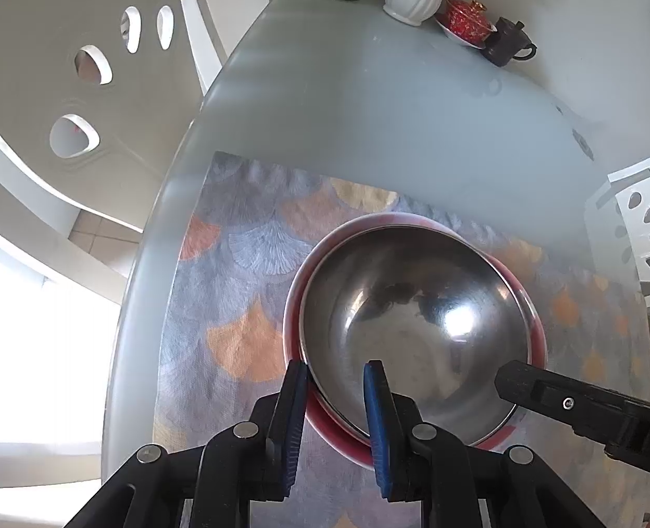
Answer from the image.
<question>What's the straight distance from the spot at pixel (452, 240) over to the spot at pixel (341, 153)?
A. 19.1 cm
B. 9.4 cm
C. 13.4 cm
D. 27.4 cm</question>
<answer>C</answer>
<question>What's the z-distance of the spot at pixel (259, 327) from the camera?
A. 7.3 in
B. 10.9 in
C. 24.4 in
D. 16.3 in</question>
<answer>A</answer>
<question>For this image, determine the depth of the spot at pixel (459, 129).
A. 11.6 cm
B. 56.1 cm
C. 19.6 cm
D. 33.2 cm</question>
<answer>D</answer>
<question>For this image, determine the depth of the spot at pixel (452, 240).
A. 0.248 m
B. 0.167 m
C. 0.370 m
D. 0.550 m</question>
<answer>B</answer>
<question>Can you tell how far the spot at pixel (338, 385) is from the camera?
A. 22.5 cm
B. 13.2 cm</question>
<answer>B</answer>
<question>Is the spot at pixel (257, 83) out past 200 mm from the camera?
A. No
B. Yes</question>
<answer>B</answer>
